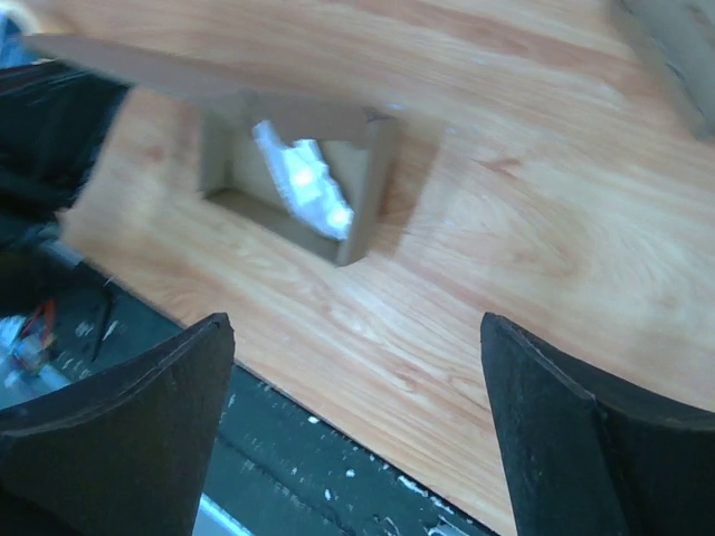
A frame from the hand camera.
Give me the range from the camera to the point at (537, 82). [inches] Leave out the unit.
10.1

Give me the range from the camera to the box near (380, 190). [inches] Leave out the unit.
11.7

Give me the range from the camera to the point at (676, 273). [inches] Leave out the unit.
9.5

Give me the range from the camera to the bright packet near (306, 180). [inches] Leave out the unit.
12.1

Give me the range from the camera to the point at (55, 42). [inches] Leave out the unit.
9.4

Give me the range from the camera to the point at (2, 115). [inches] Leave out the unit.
8.7

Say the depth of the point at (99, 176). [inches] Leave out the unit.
15.7

